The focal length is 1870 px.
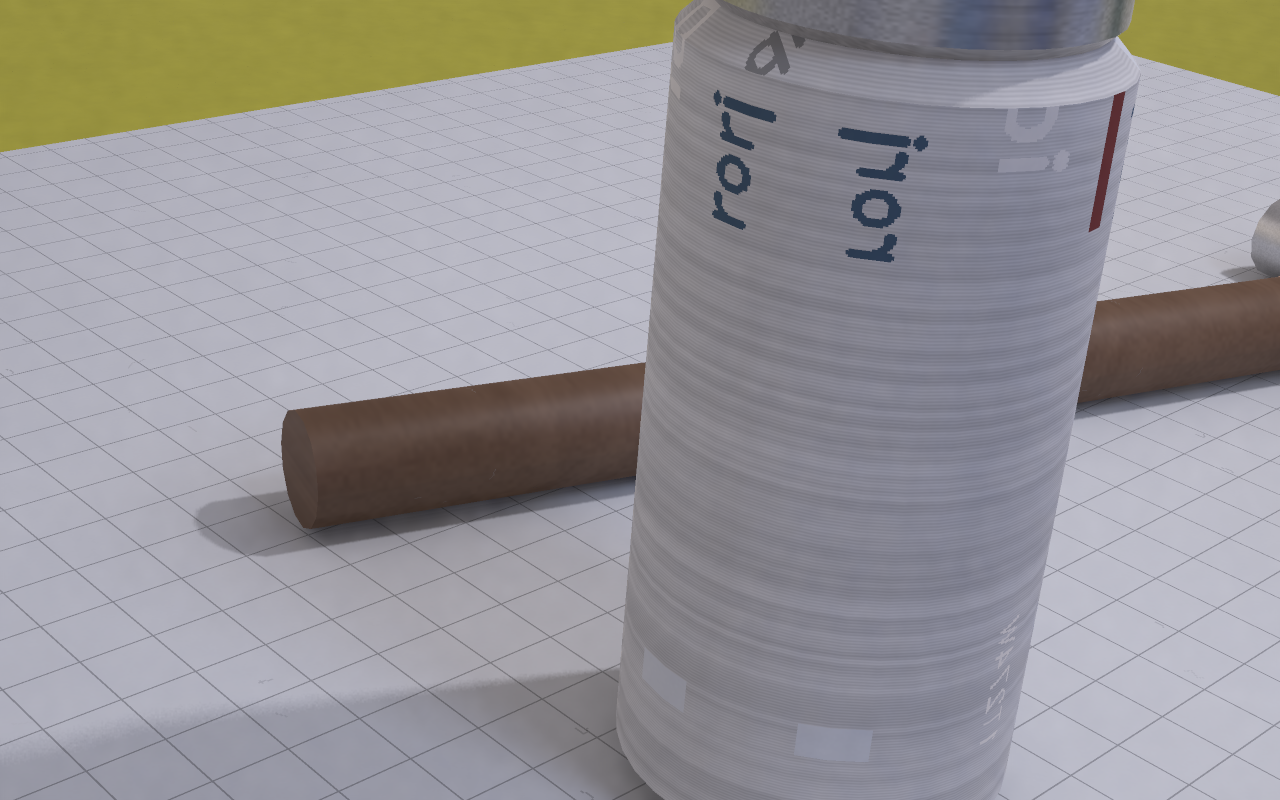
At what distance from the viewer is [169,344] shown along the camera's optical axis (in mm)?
464

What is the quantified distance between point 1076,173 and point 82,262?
331 mm

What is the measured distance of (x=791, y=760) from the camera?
28.7 cm

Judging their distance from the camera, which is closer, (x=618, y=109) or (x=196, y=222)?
(x=196, y=222)

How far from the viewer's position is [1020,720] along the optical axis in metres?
0.343

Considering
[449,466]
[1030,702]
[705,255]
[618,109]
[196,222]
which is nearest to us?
[705,255]

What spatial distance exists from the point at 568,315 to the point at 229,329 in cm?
8.9

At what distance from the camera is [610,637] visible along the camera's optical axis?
0.358m

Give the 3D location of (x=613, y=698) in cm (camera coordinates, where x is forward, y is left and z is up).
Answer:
(33.9, 0.5, -5.4)

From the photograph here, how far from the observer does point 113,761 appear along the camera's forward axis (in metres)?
0.311

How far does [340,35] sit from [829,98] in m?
3.630

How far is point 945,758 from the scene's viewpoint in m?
0.291

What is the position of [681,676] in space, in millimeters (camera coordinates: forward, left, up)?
(293, -7, -43)

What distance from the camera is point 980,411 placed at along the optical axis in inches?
10.38

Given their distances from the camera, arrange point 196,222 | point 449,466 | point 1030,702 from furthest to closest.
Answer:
1. point 196,222
2. point 449,466
3. point 1030,702

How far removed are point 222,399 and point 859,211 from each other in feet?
0.753

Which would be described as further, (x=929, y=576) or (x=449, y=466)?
(x=449, y=466)

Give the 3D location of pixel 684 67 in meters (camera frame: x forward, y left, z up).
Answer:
(0.264, -0.006, 0.047)

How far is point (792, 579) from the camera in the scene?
27.4 cm

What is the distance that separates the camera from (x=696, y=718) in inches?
11.52

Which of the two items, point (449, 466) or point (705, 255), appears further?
point (449, 466)

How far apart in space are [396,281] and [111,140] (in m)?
0.148

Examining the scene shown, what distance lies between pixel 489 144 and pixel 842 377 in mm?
389
